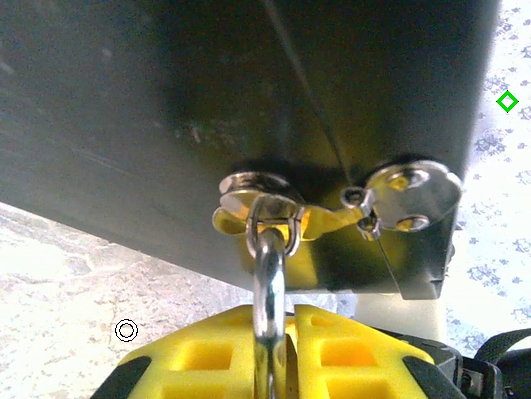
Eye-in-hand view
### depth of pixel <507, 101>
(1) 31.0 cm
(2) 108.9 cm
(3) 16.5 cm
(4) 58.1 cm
4

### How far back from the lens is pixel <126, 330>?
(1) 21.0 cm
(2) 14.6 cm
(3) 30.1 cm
2

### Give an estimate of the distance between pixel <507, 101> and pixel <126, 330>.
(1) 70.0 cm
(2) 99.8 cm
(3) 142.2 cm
1

